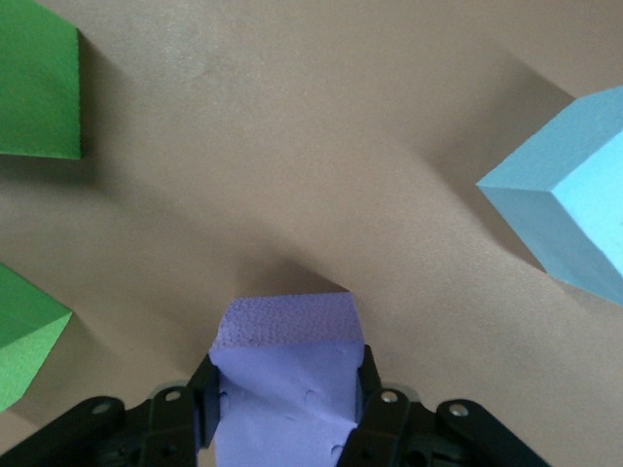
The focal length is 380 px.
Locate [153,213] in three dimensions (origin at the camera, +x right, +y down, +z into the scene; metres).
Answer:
(-0.080, -0.012, 0.186)

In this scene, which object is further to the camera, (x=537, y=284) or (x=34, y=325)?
(x=537, y=284)

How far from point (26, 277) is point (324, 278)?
0.152 metres

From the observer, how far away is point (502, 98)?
17.5 cm

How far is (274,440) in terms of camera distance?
0.137 metres

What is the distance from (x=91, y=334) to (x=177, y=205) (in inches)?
3.30

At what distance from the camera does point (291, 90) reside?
17.5 centimetres

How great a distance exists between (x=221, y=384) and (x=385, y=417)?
64 millimetres

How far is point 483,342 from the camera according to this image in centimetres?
19.6

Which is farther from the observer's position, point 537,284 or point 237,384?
point 537,284

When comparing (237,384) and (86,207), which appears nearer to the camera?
(237,384)

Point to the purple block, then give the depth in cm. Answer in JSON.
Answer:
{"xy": [288, 384], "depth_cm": 13.5}

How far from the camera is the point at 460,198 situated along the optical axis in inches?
7.21

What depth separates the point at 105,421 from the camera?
0.332 feet

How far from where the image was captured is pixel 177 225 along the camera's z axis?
0.187m

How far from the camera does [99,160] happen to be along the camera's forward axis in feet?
0.596

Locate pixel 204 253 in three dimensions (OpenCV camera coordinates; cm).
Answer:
(-5.5, 0.8, 18.9)

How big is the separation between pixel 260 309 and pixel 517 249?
5.09 inches
